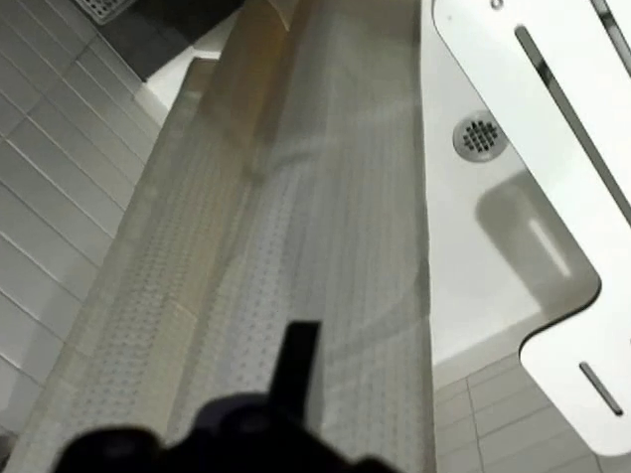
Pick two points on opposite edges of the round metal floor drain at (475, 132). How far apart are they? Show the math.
Physical size ≈ 10.2 cm
Edges: (467, 116), (489, 160)
Size in pixels = sqrt((489 - 467)^2 + (160 - 116)^2) = 49 px
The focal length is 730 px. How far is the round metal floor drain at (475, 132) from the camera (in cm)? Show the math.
Depth = focal length * physical size / size in pixels = 730 * 10.2 / 49 = 152.0 cm
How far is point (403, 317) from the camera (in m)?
0.454
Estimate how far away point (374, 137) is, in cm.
58.8
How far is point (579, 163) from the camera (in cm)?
97.3
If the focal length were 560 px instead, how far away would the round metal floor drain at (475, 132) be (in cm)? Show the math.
Depth = focal length * physical size / size in pixels = 560 * 10.2 / 49 = 116.6 cm
